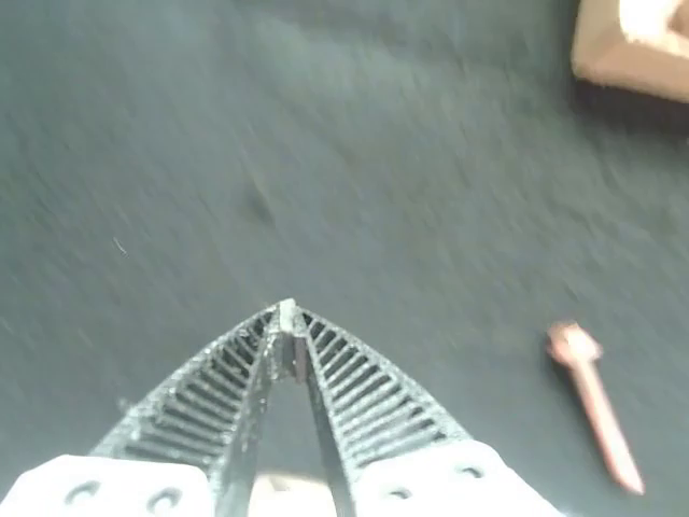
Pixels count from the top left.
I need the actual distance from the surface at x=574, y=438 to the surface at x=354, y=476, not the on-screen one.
189 mm
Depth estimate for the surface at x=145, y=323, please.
215 mm
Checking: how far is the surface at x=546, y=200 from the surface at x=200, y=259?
160 mm
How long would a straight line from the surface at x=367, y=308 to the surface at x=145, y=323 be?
98 mm
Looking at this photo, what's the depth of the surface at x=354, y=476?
77 mm
